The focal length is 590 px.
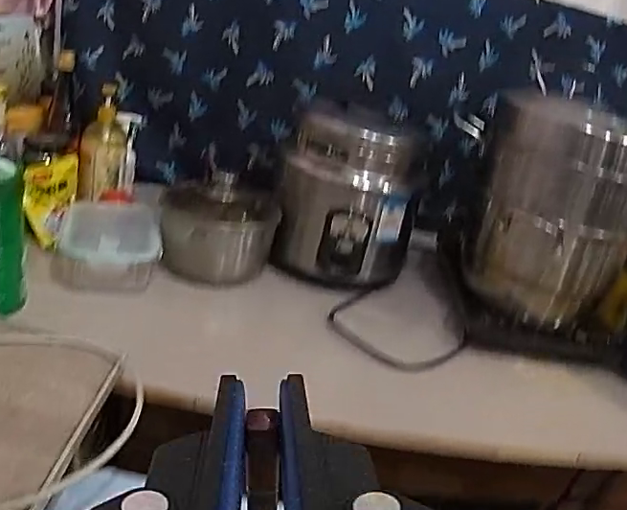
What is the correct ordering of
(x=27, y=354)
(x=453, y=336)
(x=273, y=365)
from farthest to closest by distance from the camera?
(x=453, y=336) > (x=273, y=365) > (x=27, y=354)

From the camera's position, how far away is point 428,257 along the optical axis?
113.9 cm

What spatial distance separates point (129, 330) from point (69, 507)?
27.4cm

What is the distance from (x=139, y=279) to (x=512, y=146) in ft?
1.831

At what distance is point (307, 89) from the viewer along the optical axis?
3.549ft

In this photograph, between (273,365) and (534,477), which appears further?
(534,477)

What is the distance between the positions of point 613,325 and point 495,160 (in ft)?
1.190

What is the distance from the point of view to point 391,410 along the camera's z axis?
677 millimetres

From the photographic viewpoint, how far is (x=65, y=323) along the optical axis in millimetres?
696

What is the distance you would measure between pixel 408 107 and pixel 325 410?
2.110ft

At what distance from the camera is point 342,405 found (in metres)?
0.670

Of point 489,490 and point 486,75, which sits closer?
point 489,490

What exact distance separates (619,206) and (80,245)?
75.4cm

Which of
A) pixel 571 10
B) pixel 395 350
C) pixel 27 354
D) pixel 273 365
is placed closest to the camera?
pixel 27 354

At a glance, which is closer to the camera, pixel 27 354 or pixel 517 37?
pixel 27 354

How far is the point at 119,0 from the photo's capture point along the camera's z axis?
1026 millimetres

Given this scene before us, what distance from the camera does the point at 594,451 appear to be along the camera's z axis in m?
0.664

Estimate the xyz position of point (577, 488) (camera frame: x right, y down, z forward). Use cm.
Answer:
(43.7, 37.9, 84.1)

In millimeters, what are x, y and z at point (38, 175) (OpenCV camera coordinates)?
(-432, -124, 852)

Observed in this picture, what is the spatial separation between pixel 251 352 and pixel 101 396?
22.2cm

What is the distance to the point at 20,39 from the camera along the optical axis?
3.106 ft

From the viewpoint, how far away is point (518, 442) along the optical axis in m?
0.661

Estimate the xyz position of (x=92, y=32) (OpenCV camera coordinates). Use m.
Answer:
(-0.437, -0.447, 1.060)
